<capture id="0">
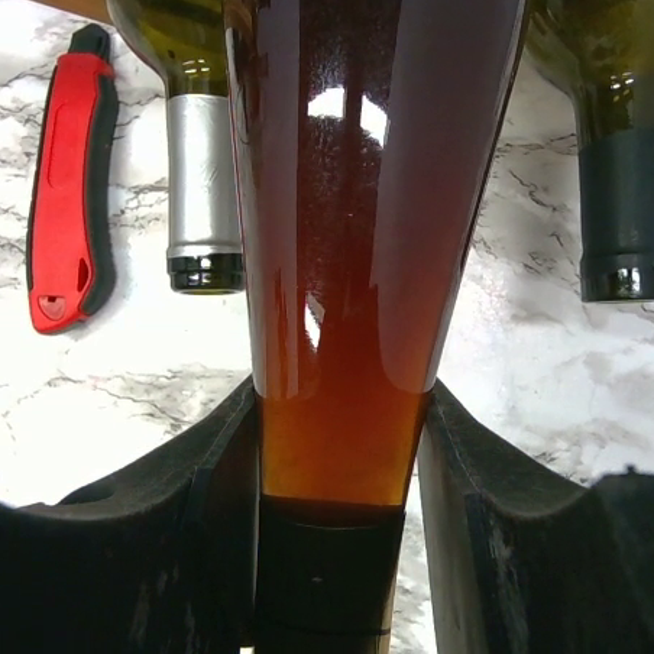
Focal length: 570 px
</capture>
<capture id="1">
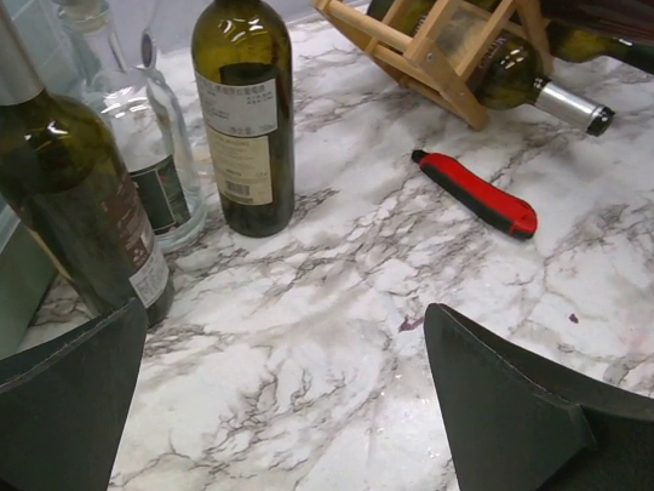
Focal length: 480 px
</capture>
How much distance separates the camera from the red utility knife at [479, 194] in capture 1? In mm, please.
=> The z-distance from the camera to the red utility knife at [479, 194] in capture 1 is 485 mm.
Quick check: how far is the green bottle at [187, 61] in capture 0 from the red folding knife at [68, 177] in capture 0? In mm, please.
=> The real-world distance between the green bottle at [187, 61] in capture 0 and the red folding knife at [68, 177] in capture 0 is approximately 118 mm.
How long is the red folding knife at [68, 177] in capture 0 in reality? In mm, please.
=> The span of the red folding knife at [68, 177] in capture 0 along its longest direction is 155 mm.
